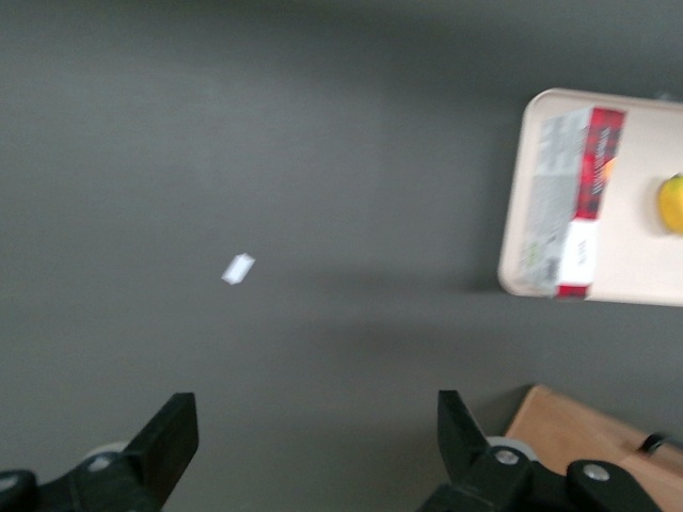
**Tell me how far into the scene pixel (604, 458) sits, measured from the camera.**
44.0 cm.

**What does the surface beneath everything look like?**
A plain dark grey surface

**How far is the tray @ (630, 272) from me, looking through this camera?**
Depth: 58.2 cm.

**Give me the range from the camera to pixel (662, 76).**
Around 53.6 cm.

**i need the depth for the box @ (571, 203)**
Around 46.8 cm.

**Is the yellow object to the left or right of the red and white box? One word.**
Right

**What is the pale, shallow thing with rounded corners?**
It is a light pinkish tray.

